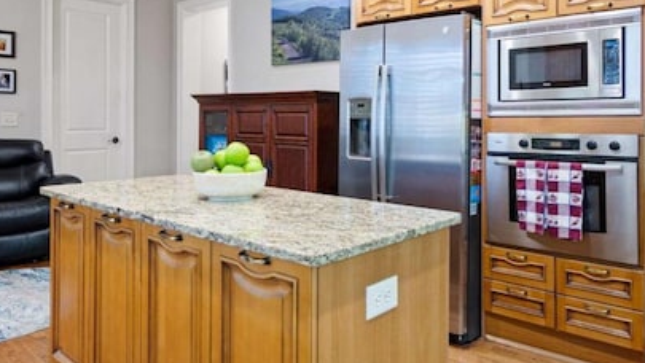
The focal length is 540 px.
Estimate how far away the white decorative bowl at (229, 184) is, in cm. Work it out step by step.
Endpoints: (193, 185), (265, 182)
Real span ≈ 24.6 cm
Span in pixels = √((265 − 193)² + (185 − 182)²) = 72 px
Distance from the camera = focal length × real span ÷ span in pixels = 540 × 24.6 ÷ 72 = 184.5 cm
